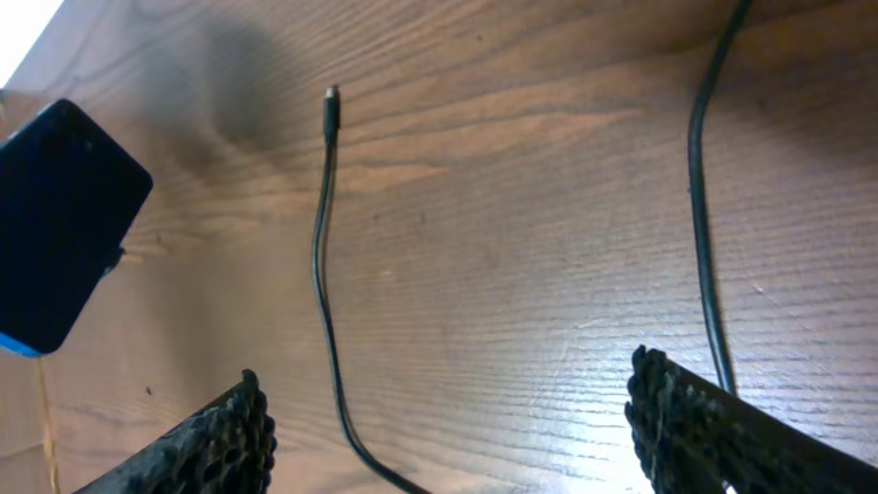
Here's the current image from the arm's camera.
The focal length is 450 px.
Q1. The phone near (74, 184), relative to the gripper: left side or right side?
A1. left

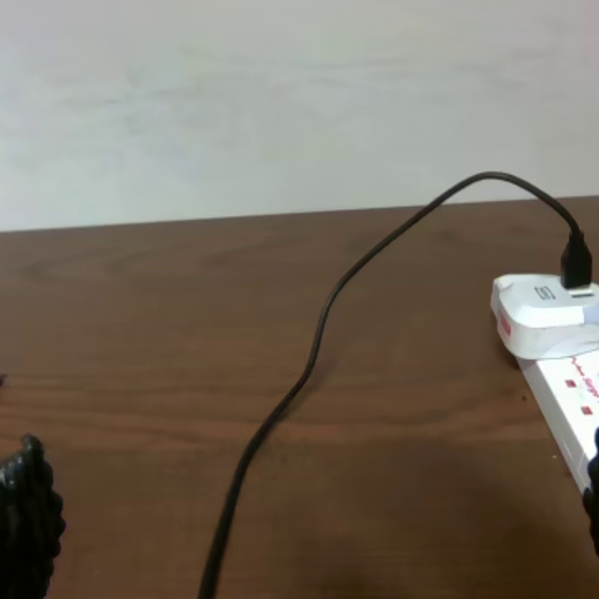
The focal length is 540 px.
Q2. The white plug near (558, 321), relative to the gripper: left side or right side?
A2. right

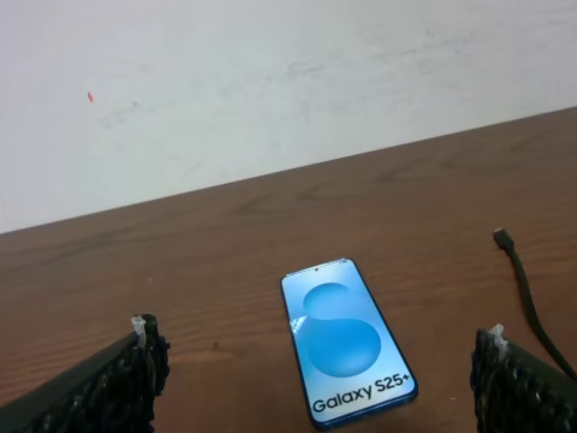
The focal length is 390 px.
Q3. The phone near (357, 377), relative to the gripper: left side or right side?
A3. right

